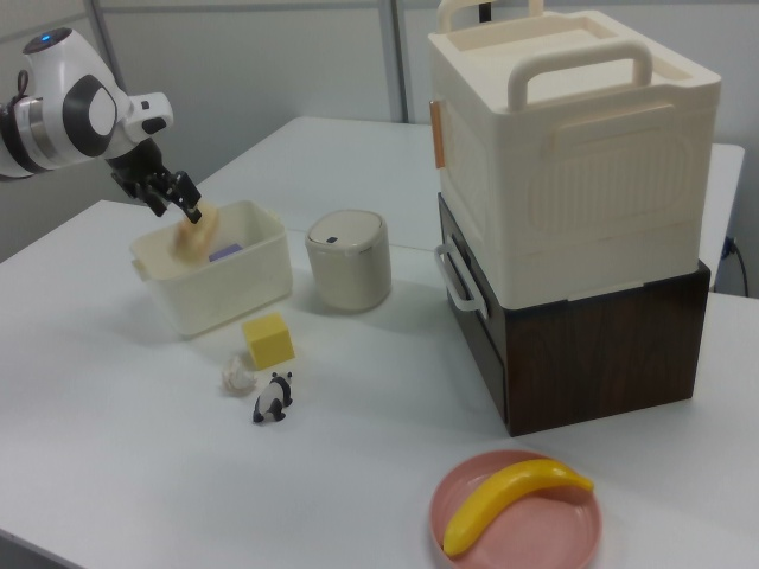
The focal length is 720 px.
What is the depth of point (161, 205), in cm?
121.9
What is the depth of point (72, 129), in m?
0.900
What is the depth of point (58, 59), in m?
0.920
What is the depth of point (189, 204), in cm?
113.5
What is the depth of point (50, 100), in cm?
90.2
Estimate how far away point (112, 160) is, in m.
1.069
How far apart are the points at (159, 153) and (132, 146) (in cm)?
6.2
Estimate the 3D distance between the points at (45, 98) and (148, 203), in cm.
30.7
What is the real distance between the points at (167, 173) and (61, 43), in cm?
24.9
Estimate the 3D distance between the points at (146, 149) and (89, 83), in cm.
15.4
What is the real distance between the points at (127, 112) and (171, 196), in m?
0.157
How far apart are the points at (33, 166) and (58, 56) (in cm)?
14.5
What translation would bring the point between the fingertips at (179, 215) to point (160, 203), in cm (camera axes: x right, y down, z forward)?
-3.4, -2.1, 0.7
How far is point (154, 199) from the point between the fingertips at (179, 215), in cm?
4.8
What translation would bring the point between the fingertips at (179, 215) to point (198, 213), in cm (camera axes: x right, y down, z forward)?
3.9, 0.1, -2.9
